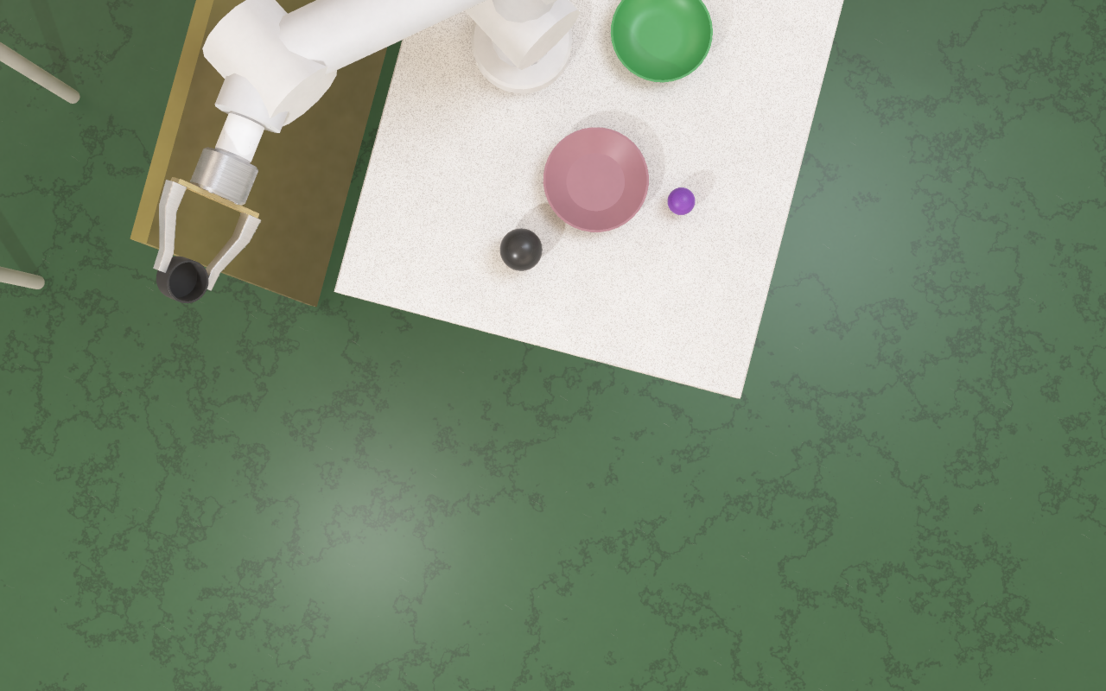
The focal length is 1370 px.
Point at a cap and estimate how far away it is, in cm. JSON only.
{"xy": [183, 280], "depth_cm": 155.3}
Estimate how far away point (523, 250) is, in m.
1.79
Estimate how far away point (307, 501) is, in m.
2.72
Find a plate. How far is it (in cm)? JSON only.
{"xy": [595, 180], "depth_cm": 184.2}
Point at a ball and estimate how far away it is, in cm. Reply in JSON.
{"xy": [681, 201], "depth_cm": 180.8}
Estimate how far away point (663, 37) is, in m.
1.85
